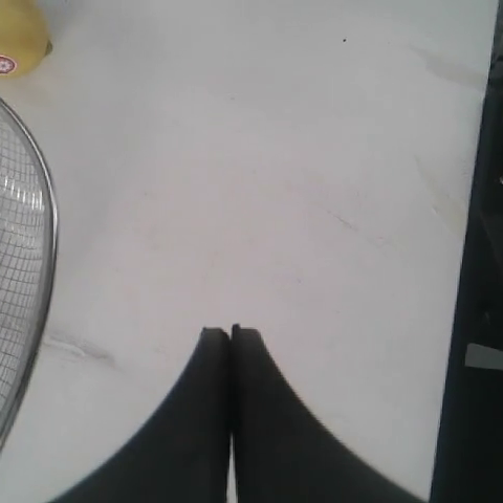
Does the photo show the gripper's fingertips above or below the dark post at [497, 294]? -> below
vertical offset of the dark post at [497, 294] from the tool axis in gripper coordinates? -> down 9.7 centimeters
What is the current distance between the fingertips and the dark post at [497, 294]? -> 30.3 centimeters
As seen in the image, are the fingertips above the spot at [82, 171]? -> no
